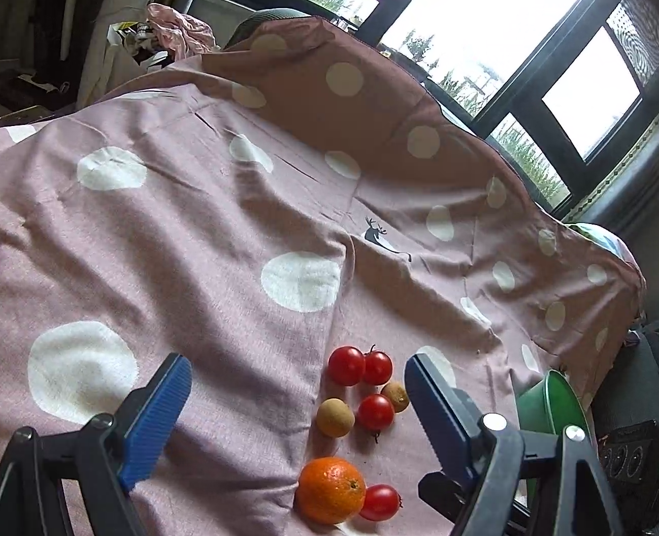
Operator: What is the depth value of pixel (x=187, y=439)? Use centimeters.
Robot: Depth: 12.2 cm.
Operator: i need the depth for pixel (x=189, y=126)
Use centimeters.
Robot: I'd say 31.2 cm.
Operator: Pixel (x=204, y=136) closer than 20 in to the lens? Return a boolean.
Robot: True
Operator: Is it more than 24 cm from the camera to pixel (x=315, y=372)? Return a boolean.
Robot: False
